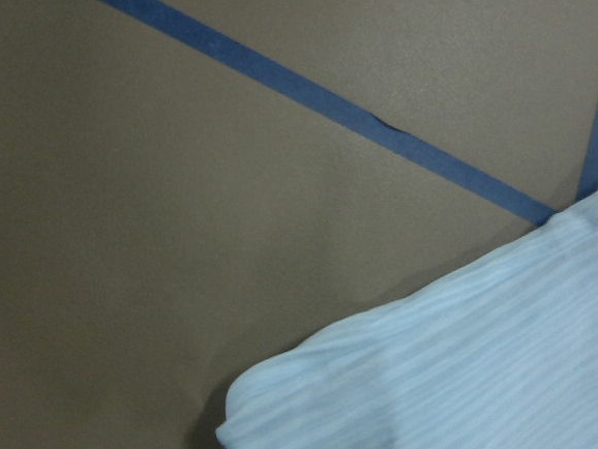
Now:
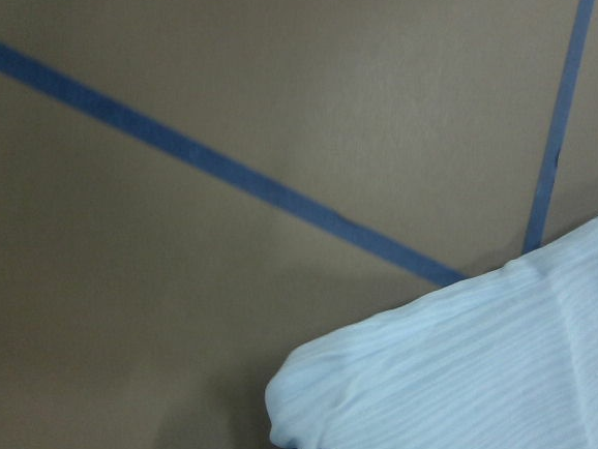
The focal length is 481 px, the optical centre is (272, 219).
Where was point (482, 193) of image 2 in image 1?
[539, 104]
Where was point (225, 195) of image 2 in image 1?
[249, 92]
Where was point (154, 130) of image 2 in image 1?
[169, 17]
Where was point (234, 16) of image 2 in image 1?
out of view
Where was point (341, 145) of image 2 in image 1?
[381, 43]
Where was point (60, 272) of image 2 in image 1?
[64, 170]
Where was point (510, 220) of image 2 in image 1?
[571, 135]
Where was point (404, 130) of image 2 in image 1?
[451, 30]
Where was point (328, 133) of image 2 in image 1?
[366, 29]
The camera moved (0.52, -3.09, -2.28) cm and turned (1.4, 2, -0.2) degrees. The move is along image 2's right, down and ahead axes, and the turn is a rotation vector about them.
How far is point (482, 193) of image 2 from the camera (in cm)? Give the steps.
Same point in image 1: (539, 104)
Lens distortion: small
Corrected for the turn = (539, 104) rotated by (-1.4, -2, 0.2) degrees = (516, 119)
Parallax in y = 119 - 193 = -74 px
Pixels from centre = 119 - 219 = -100 px
Depth = (focal length * move down - pixels from centre * move ahead) / parallax = (481 * (-3.09) - (-100) * (-2.28)) / (-74) = (-1486.29 - 228) / (-74) = -1714.29 / (-74) = 23.2 cm
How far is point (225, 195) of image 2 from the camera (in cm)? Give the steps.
Same point in image 1: (249, 92)
Lens distortion: small
Corrected for the turn = (249, 92) rotated by (-1.4, -2, 0.2) degrees = (233, 104)
Parallax in y = 104 - 195 = -91 px
Pixels from centre = 104 - 219 = -115 px
Depth = (focal length * move down - pixels from centre * move ahead) / parallax = (481 * (-3.09) - (-115) * (-2.28)) / (-91) = (-1486.29 - 262.2) / (-91) = -1748.49 / (-91) = 19.2 cm
